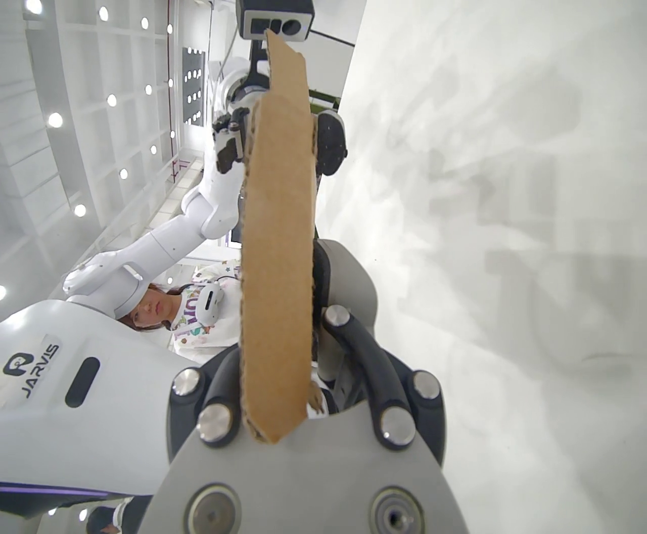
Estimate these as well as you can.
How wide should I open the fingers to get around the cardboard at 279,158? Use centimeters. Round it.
2 centimeters.
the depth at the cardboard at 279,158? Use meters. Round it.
0.07 meters.
